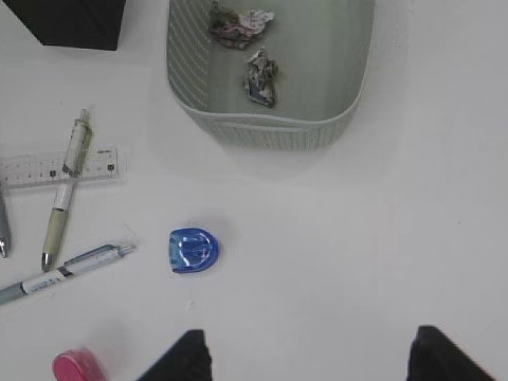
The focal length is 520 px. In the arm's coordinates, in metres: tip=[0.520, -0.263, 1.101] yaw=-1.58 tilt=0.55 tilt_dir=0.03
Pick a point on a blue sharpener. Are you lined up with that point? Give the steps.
Blue sharpener: at (192, 250)
Where the gripper would land: (309, 310)
Gap right in the image ~ -0.098 m
Gap up in the image ~ 0.052 m
Image right, in the arm's axes = (cos(yaw), sin(yaw)) = (cos(-1.58), sin(-1.58)) = (-0.009, -1.000)
Image up, in the arm's axes = (-sin(yaw), cos(yaw)) = (1.000, -0.009)
Move = gap right * image right + gap up * image up = -0.098 * (-0.009, -1.000) + 0.052 * (1.000, -0.009) = (0.053, 0.098) m
Goal = tip + move = (0.520, -0.263) + (0.053, 0.098) = (0.573, -0.165) m
Length of the move = sqrt(0.053**2 + 0.098**2) = 0.111 m
Lined up (within 0.02 m)? 0.111 >= 0.02, so no
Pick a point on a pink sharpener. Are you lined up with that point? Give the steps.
Pink sharpener: at (76, 373)
Where the gripper would land: (309, 310)
Gap right in the image ~ -0.178 m
Gap up in the image ~ -0.043 m
Image right, in the arm's axes = (cos(yaw), sin(yaw)) = (cos(-1.58), sin(-1.58)) = (-0.009, -1.000)
Image up, in the arm's axes = (-sin(yaw), cos(yaw)) = (1.000, -0.009)
Move = gap right * image right + gap up * image up = -0.178 * (-0.009, -1.000) + (-0.043) * (1.000, -0.009) = (-0.041, 0.178) m
Goal = tip + move = (0.520, -0.263) + (-0.041, 0.178) = (0.479, -0.085) m
Length of the move = sqrt((-0.041)**2 + 0.178**2) = 0.183 m
Lined up (within 0.02 m)? 0.183 >= 0.02, so no
